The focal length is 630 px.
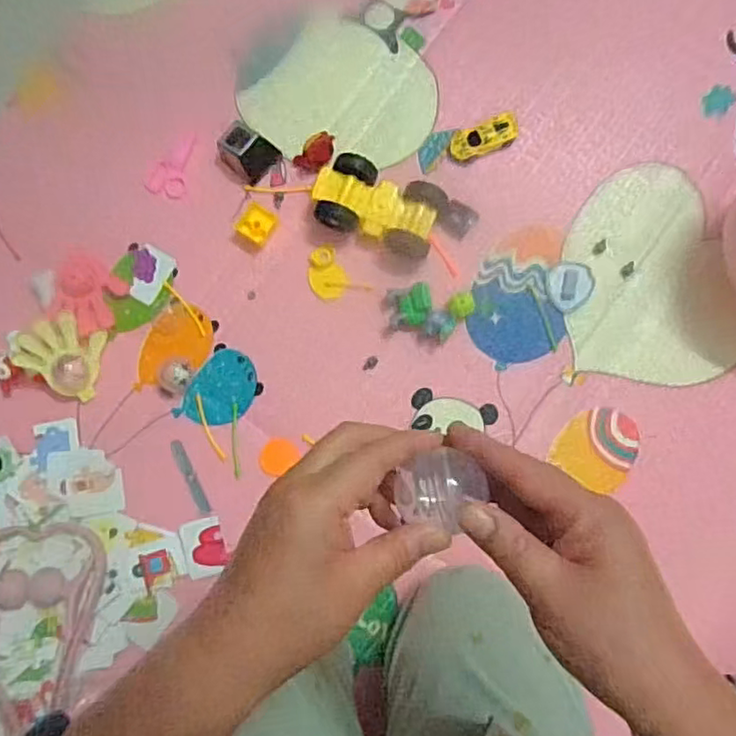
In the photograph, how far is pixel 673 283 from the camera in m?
0.78

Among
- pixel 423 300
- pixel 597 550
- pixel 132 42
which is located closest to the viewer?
pixel 597 550

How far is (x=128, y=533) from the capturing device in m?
0.75

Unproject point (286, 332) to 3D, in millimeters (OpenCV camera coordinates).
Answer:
(-102, -45, 786)

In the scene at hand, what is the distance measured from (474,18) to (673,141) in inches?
11.67

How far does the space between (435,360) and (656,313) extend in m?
0.27

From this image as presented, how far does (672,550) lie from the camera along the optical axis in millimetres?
738

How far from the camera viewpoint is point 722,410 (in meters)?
0.76

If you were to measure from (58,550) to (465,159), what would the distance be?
0.69 metres

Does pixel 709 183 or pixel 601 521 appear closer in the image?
pixel 601 521

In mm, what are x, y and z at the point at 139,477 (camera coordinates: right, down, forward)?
(-283, 135, 767)

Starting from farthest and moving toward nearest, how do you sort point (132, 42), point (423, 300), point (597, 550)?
point (132, 42)
point (423, 300)
point (597, 550)

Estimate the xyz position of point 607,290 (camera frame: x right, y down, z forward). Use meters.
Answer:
(0.288, -0.093, 0.773)

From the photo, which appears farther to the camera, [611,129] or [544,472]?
[611,129]

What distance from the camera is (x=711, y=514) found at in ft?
2.46

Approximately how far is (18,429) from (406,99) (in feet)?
2.12

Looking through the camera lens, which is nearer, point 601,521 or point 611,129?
point 601,521

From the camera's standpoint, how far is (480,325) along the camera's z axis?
2.537 ft

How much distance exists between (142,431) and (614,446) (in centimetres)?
57.0

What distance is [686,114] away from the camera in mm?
791

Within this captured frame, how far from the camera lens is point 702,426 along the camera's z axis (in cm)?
75.9

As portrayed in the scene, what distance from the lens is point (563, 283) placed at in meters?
0.77

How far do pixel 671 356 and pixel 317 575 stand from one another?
63.1 centimetres
